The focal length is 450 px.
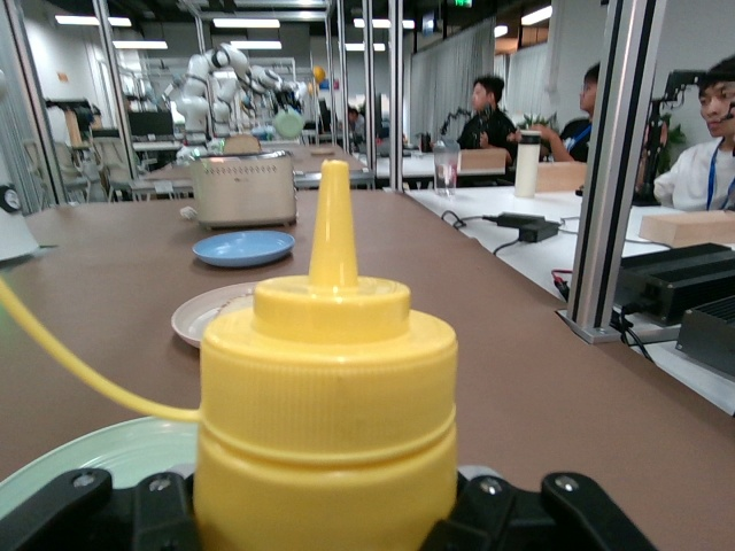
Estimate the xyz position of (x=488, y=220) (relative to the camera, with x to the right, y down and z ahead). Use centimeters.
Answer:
(30.9, -14.8, 116.3)

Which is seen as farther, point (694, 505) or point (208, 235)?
point (208, 235)

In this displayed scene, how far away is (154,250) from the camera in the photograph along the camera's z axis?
95.1 centimetres

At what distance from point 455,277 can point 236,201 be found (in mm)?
601

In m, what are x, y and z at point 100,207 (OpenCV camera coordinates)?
(-0.892, -0.233, 1.457)

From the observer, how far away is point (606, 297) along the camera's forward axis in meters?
0.541

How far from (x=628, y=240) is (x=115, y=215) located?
1.387 meters

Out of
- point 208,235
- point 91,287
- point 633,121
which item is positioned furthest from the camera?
point 208,235

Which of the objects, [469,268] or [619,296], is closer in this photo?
[619,296]

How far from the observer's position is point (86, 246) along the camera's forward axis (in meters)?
0.991

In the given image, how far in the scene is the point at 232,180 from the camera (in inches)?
41.95

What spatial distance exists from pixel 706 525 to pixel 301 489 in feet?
1.139

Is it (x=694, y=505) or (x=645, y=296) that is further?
(x=645, y=296)

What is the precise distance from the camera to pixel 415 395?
0.083 metres

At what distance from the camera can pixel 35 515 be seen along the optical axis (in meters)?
0.088

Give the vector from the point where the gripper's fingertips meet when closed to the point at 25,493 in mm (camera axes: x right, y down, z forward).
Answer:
(-230, 91, 144)

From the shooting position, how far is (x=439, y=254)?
89.1cm

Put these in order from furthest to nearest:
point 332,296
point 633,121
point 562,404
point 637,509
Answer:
point 633,121, point 562,404, point 637,509, point 332,296

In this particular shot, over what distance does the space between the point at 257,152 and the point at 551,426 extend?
98.5 centimetres

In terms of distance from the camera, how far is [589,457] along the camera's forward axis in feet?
1.163

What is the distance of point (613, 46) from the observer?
1.504ft

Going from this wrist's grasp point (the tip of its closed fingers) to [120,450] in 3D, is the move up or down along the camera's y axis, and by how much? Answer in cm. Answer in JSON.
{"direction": "down", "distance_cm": 7.7}

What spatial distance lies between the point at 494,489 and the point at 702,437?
377mm

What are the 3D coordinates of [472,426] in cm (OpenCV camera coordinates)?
(9.1, 13.2, 39.3)

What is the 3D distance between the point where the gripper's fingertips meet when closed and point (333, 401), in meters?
0.095

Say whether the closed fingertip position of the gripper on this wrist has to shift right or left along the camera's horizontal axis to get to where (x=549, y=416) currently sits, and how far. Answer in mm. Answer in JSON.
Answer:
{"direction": "right", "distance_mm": 175}

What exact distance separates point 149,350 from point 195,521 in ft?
1.624
